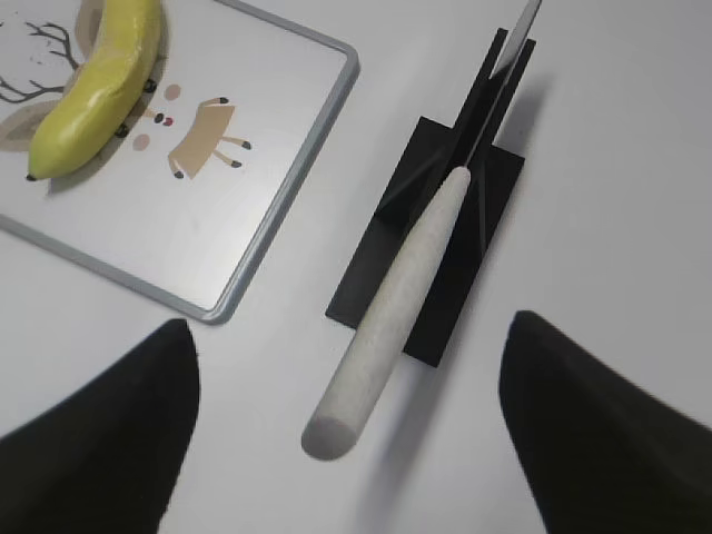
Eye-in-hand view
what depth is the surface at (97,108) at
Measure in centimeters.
35.4
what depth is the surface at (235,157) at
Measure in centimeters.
37.5
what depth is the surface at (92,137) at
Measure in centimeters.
35.7
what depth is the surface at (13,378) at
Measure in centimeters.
34.0
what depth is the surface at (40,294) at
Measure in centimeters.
35.4
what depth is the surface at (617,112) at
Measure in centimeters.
38.7
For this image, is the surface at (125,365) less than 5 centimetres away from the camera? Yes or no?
no
